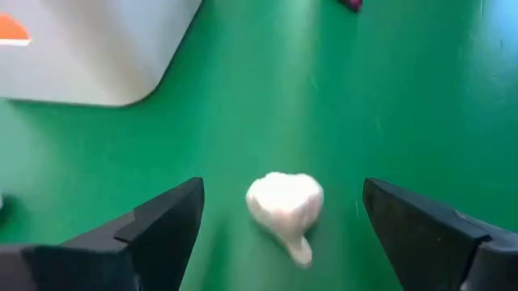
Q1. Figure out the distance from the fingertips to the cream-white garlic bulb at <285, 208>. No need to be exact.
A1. 1 centimetre, roughly.

